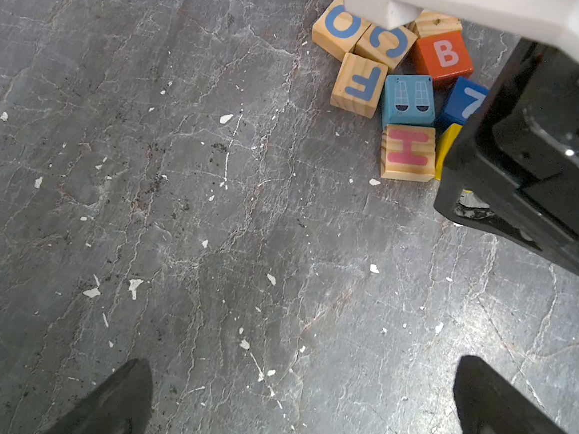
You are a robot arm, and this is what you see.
Query: To line up the gripper with the cube located at (409, 90), which way, right or left, should the gripper be moved in the camera's view?
Result: Right
Query: Taking the cube located at (409, 90) as zero, is the gripper's sideways error toward the camera's right or left?
Result: Left
